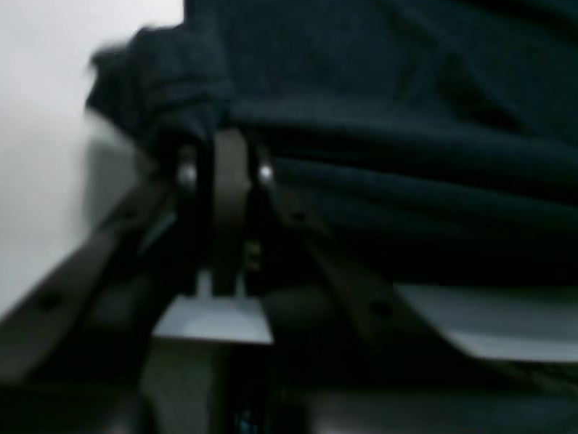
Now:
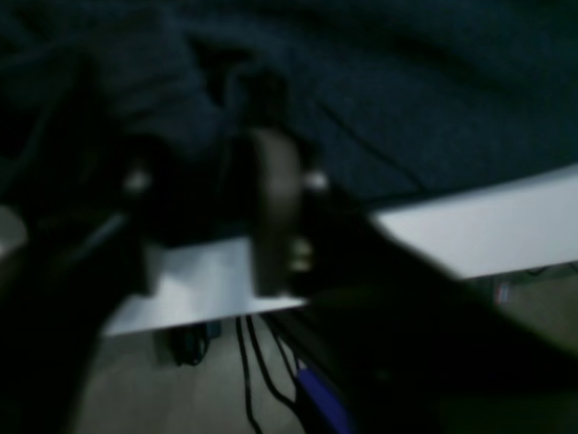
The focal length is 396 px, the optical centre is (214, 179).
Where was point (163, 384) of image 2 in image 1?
out of view
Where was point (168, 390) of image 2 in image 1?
out of view
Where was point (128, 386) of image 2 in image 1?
out of view
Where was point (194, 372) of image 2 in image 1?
out of view
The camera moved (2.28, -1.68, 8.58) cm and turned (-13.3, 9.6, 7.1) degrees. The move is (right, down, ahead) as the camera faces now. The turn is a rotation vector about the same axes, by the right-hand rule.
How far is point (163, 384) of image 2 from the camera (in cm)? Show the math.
Same point in image 1: out of view, so can't triangulate
Estimated depth ≈ 97.2 cm
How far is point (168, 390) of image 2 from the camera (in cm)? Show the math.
Same point in image 1: out of view, so can't triangulate
Estimated depth ≈ 97.7 cm
